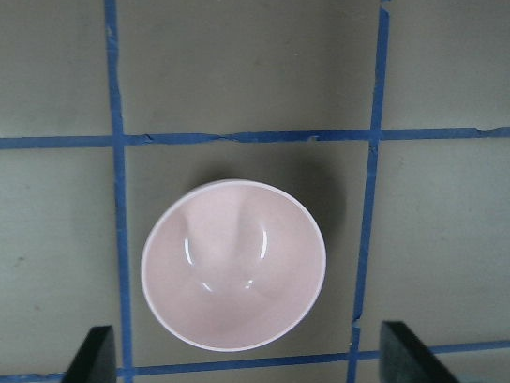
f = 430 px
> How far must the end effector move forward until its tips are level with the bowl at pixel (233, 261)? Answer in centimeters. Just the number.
23.3
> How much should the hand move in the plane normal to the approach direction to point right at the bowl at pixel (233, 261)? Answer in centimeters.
right: 0.7, then down: 4.1
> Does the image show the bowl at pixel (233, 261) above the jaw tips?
yes
